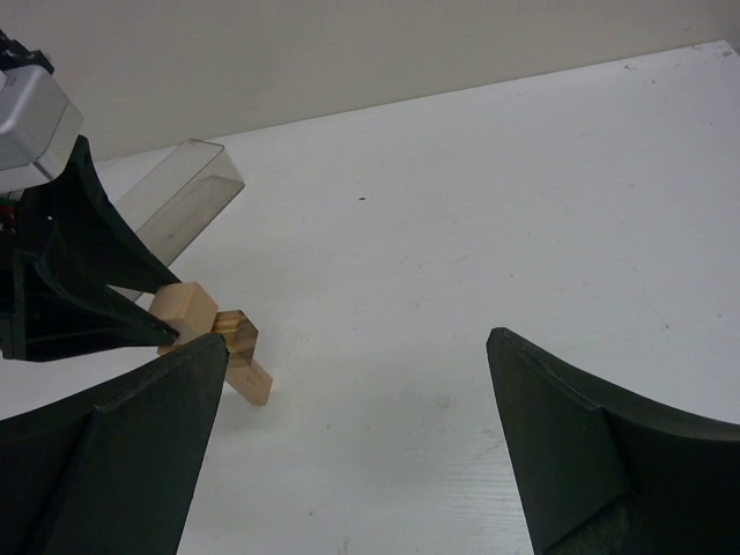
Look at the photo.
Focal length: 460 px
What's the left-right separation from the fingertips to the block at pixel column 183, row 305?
113 millimeters to the left.
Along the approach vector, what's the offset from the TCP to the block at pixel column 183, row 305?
91 millimeters.
